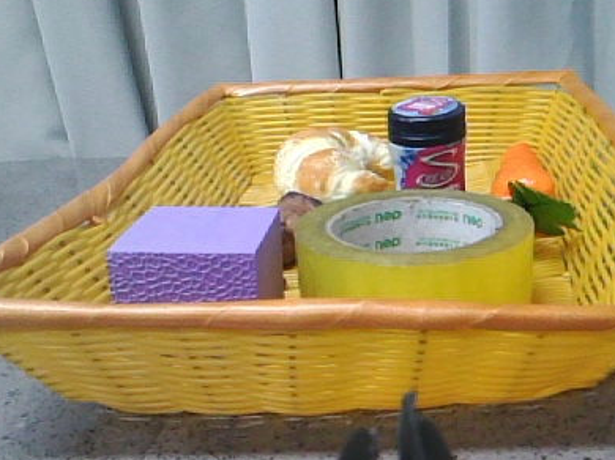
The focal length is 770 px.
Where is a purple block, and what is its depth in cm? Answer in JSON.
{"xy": [196, 252], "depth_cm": 31.1}
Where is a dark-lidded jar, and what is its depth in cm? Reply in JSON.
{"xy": [429, 145], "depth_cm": 45.8}
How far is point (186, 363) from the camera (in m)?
0.290
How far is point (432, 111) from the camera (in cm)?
46.2
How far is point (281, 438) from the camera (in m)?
0.305
